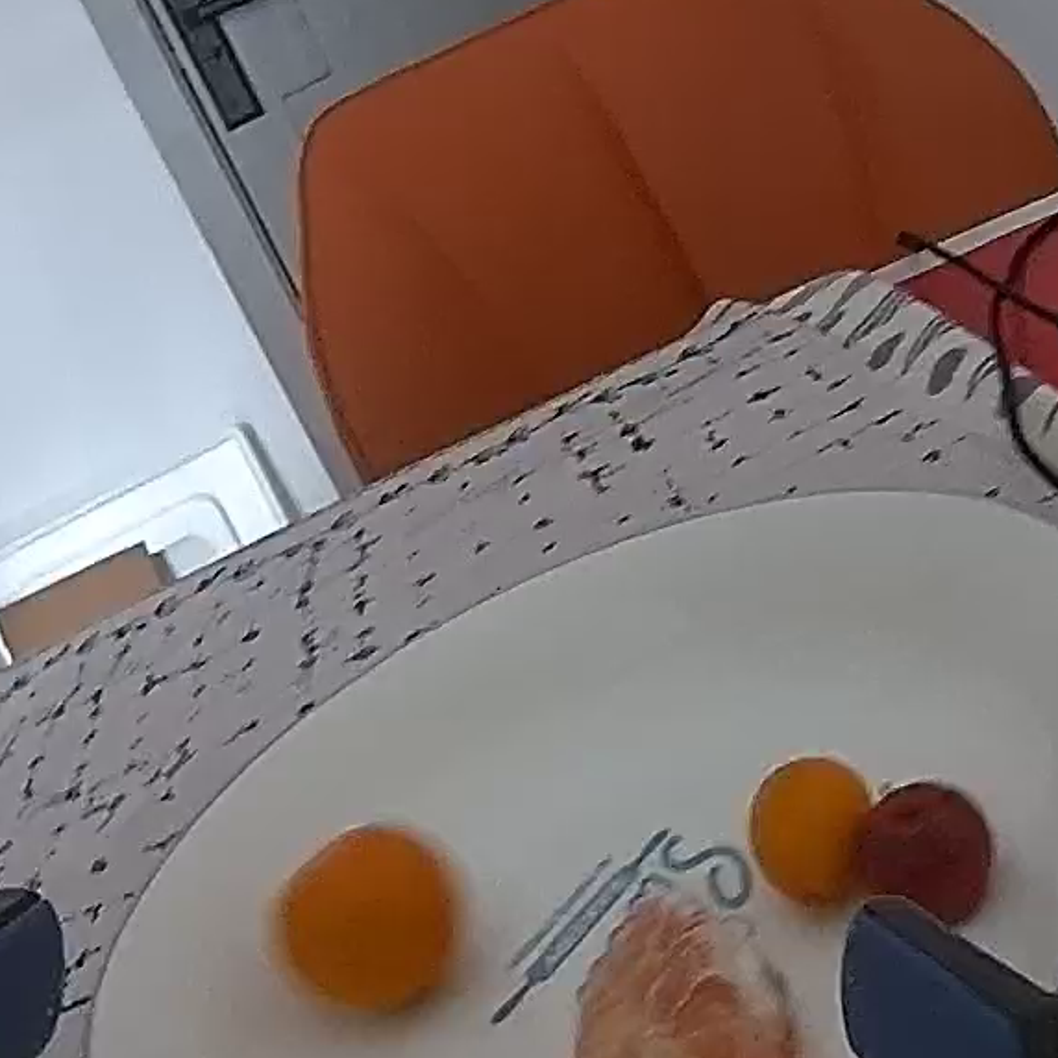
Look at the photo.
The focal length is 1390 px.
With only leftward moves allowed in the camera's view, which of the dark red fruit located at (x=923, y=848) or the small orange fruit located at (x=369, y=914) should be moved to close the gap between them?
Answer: The dark red fruit
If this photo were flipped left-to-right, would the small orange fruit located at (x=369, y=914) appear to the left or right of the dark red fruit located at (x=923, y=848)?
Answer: Right
